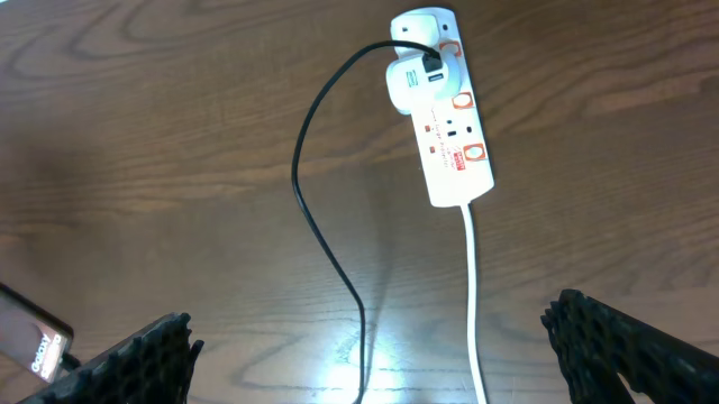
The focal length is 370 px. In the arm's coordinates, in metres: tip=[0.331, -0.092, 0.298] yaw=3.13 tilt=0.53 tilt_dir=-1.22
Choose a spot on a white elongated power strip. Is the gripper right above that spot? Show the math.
White elongated power strip: pixel (451, 124)
Where the gripper would land: (415, 249)
Error right in the image: about 0.038 m
Error up in the image: about 0.128 m
Image right, in the arm's axes = (cos(yaw), sin(yaw)) = (cos(3.13), sin(3.13)) = (-1.000, 0.012)
Image up, in the arm's axes = (-sin(yaw), cos(yaw)) = (-0.012, -1.000)
Move = error right * image right + error up * image up = 0.038 * (-1.000, 0.012) + 0.128 * (-0.012, -1.000) = (-0.040, -0.128) m
New position = tip + move = (0.331, -0.092) + (-0.040, -0.128) = (0.291, -0.220) m
Length of the move = sqrt((-0.040)^2 + (-0.128)^2) = 0.134 m
Lined up (within 0.02 m)? 0.134 >= 0.02, so no
